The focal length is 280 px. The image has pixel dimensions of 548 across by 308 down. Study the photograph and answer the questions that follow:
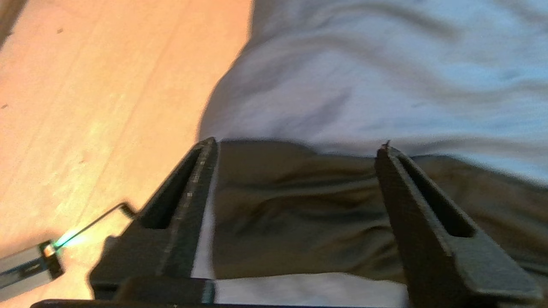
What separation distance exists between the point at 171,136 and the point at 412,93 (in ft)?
2.398

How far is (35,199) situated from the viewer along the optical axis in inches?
30.66

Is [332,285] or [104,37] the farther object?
[104,37]

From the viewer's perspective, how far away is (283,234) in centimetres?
22.4

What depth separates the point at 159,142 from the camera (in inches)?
32.35

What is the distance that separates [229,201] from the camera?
0.751ft

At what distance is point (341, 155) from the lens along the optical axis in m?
0.232

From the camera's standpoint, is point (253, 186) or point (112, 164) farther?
point (112, 164)

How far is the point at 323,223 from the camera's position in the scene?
8.94 inches

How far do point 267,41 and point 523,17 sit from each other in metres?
0.198

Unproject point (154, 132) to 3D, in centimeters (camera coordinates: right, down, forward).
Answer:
(-35.2, -7.8, 82.0)

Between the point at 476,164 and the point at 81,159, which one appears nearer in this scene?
the point at 476,164

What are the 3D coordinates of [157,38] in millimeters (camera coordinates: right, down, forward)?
(-339, -353, 806)

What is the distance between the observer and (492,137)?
22.9 centimetres

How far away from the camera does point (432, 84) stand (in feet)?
0.722

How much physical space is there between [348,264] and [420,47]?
181 mm

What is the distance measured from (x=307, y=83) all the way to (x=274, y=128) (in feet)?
0.148

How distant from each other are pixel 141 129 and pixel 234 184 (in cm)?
69.5

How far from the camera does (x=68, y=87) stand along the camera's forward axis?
2.619 feet

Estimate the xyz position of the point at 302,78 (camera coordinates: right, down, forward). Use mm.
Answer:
(23, -65, 224)

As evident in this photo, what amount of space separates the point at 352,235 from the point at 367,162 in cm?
6.1
